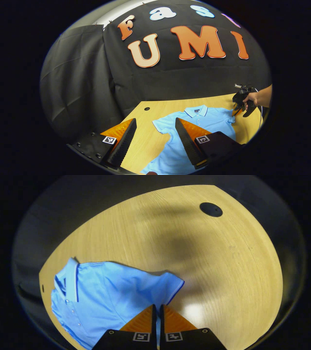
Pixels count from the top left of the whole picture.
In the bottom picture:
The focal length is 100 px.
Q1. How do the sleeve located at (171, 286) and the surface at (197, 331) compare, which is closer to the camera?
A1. the surface at (197, 331)

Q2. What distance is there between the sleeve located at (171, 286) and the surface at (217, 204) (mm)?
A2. around 231 mm

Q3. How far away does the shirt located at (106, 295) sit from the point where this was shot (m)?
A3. around 0.150 m

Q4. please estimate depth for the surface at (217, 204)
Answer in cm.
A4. around 15.8 cm

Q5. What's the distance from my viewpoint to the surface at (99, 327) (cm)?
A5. around 13.6 cm

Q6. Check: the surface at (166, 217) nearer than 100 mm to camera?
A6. no

